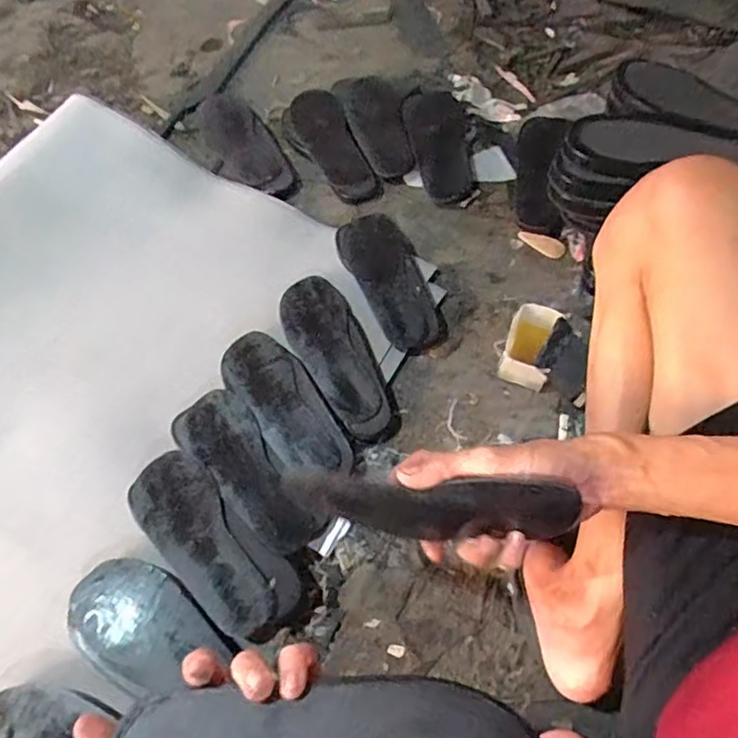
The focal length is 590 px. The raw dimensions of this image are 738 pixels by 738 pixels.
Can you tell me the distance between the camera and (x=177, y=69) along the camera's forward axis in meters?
1.141

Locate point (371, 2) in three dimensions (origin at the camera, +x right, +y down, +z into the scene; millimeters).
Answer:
(6, -745, 1209)

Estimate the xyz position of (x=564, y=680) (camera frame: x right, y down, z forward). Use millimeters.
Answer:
(188, 300, 573)

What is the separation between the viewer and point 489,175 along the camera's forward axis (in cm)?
99.6

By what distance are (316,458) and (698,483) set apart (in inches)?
17.08

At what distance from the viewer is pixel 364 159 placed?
998mm

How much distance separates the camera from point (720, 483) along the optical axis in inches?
16.10

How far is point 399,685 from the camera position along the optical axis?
1.090ft

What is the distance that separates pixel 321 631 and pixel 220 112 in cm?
88.7

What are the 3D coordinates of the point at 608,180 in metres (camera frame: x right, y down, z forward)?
(0.284, -0.224, 0.706)

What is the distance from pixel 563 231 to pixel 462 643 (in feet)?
1.974

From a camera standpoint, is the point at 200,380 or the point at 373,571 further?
the point at 200,380

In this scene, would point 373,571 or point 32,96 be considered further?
point 32,96

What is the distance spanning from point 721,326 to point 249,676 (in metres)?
0.418

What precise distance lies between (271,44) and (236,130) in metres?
0.270

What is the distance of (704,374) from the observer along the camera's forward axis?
1.567 ft

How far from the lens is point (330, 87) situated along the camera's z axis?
107.9 cm

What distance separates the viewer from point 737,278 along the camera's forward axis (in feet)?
1.471

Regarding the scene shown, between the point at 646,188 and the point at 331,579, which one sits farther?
the point at 331,579

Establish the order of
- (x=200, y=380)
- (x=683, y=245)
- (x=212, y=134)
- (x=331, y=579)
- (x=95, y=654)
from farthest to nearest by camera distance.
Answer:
(x=212, y=134) → (x=200, y=380) → (x=331, y=579) → (x=95, y=654) → (x=683, y=245)

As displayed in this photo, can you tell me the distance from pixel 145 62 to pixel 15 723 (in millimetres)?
1115

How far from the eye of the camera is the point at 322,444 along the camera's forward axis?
29.15 inches

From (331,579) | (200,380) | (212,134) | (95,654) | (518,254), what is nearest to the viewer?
(95,654)
